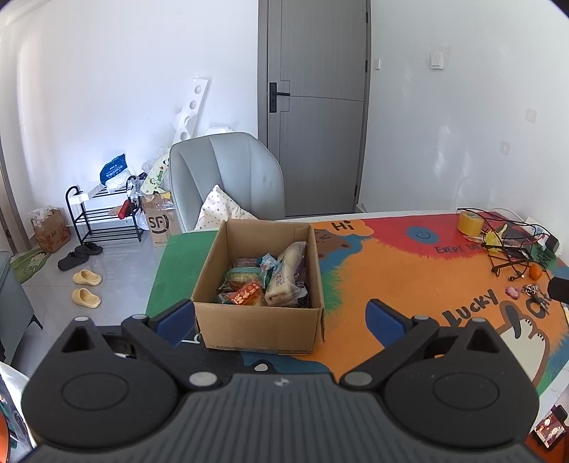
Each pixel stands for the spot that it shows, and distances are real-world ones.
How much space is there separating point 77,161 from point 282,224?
2.183m

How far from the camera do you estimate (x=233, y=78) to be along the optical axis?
5.309ft

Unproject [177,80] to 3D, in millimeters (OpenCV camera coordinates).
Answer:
(-736, -1130, 1549)

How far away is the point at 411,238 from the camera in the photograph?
61.2 cm

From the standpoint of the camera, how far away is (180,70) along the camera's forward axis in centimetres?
151.5

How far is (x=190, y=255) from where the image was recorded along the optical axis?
1.766 ft

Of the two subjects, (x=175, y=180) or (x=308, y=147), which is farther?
(x=308, y=147)

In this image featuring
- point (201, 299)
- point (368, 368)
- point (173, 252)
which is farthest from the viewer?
point (173, 252)

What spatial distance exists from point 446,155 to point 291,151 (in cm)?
118.7

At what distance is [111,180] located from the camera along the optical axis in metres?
1.673

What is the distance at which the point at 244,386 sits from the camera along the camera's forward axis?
56 mm

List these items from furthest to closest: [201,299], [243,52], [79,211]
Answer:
[79,211]
[243,52]
[201,299]

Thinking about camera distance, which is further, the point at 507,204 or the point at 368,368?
the point at 507,204

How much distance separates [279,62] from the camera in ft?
5.265

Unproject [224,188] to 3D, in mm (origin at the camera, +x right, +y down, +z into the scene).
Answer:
(-221, -197, 1015)

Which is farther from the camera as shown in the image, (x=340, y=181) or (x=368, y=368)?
(x=340, y=181)

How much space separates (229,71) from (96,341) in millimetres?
1971

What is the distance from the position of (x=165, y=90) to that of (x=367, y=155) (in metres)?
1.643

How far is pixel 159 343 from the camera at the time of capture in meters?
0.073

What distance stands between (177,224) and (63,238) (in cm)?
126.6

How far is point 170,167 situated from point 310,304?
70.7 centimetres

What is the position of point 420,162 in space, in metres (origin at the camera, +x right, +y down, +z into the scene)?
(0.818, -0.446, 1.357)

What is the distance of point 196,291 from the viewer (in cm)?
30.4
